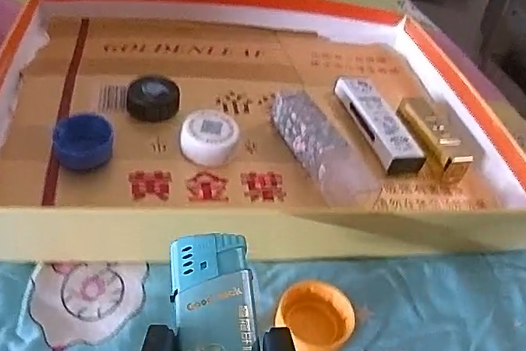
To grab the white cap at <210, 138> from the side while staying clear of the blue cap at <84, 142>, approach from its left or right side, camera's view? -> Right
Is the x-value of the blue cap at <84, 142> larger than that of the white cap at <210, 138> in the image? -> No
